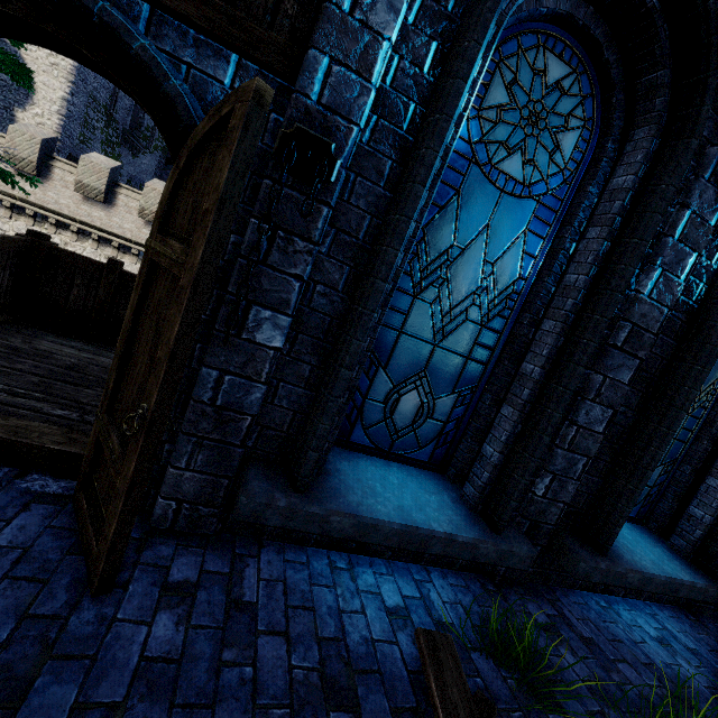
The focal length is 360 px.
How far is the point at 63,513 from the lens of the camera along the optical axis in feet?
7.62

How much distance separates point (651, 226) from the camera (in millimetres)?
2574

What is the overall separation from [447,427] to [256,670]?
2.27 metres

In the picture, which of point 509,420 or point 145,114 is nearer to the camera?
point 509,420

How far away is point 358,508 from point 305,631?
0.77 m

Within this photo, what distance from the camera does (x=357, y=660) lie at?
214 centimetres

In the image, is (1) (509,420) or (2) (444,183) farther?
(1) (509,420)

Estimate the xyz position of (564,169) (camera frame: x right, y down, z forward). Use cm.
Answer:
(174, -160, 304)

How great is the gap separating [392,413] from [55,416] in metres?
3.02

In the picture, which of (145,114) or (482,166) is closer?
(482,166)

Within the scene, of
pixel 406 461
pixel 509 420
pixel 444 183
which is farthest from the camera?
pixel 406 461

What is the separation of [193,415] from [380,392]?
4.93 feet

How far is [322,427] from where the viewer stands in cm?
236

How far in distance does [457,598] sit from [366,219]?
3074 mm

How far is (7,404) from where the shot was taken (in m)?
3.17

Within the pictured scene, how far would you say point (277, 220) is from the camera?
2.18 m

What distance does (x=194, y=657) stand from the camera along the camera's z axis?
1819 mm

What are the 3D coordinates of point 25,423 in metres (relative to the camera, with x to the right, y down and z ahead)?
(-2.66, 0.51, 2.86)

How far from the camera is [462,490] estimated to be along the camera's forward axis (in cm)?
327

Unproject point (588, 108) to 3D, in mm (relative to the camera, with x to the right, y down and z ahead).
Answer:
(1885, -2060, 2949)

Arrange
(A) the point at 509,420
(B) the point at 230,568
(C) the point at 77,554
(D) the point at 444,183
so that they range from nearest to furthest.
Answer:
1. (C) the point at 77,554
2. (B) the point at 230,568
3. (D) the point at 444,183
4. (A) the point at 509,420

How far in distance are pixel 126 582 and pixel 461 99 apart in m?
3.36

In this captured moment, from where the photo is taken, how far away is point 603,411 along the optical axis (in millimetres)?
3188
